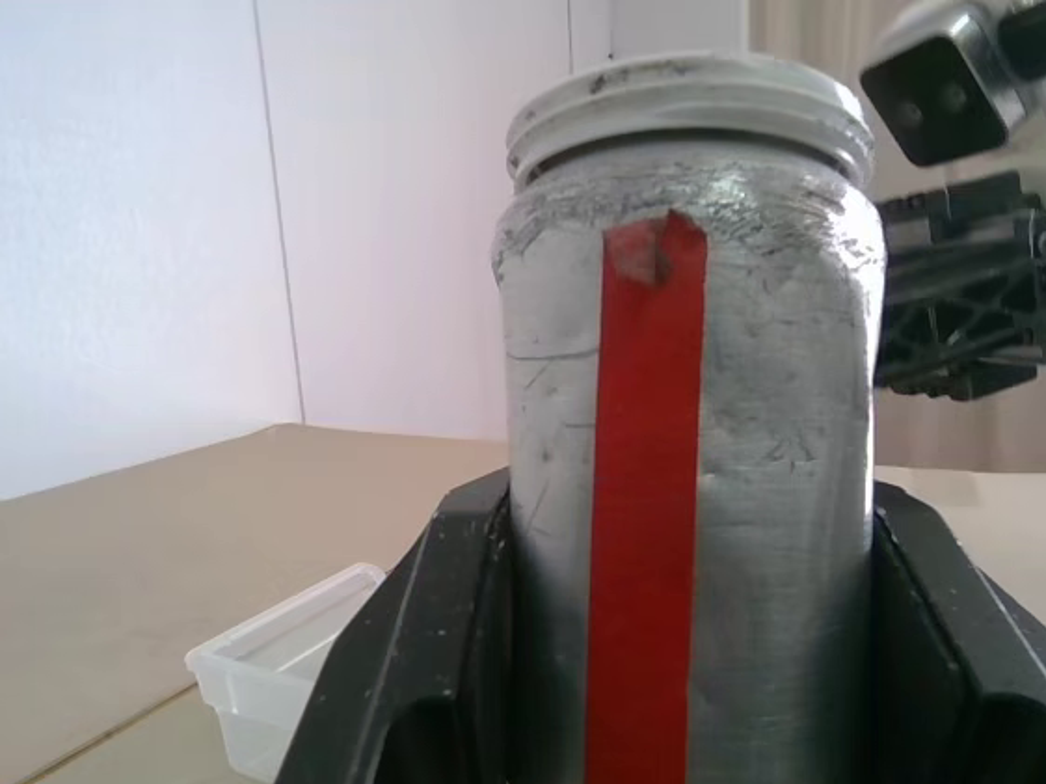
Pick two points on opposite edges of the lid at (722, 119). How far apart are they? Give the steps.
Physical size ≈ 3.5 cm
Edge pixels: (514, 121), (862, 119)
Size in the image = sqrt((862 - 514)^2 + (121 - 119)^2) = 348 px
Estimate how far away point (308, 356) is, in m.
0.854
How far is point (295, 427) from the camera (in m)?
0.844
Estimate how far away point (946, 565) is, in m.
0.068
